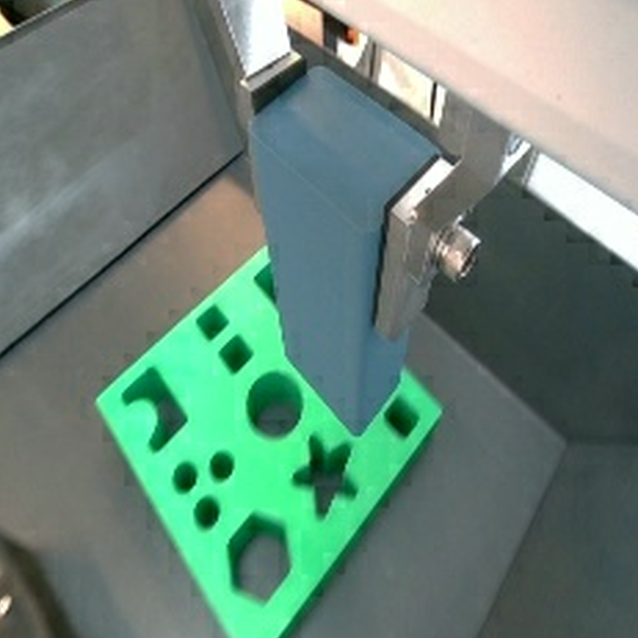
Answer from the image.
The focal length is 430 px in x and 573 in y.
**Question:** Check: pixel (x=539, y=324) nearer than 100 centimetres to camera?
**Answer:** Yes

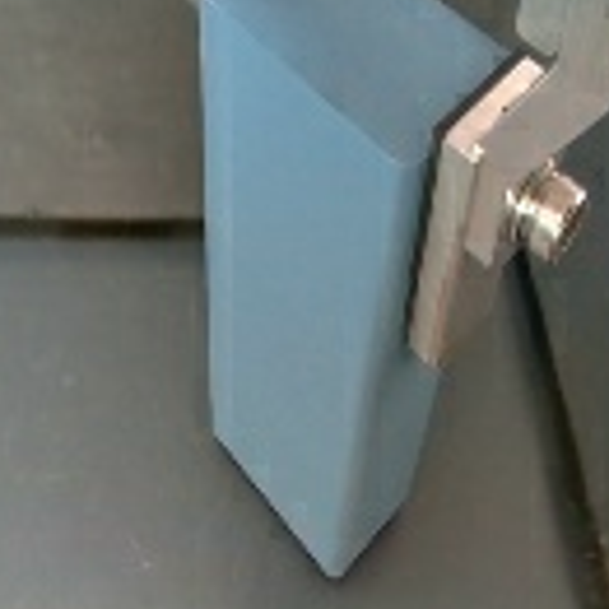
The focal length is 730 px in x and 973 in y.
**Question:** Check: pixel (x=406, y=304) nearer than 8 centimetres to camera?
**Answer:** No

